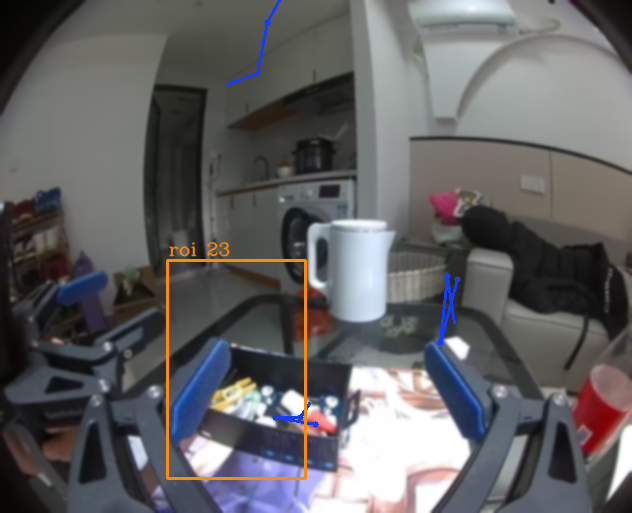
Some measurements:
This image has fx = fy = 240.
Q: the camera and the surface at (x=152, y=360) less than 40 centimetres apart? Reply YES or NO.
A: NO
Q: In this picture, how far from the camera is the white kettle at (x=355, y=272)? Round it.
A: 52 centimetres
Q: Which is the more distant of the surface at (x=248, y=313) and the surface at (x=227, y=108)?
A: the surface at (x=227, y=108)
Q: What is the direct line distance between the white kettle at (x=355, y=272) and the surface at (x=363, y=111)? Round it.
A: 107 centimetres
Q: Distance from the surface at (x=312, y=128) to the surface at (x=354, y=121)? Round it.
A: 46 centimetres
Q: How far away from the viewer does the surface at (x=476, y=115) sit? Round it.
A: 115 centimetres
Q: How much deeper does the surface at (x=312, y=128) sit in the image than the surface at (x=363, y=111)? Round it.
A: 87 centimetres
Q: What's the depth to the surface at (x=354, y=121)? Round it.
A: 171 centimetres
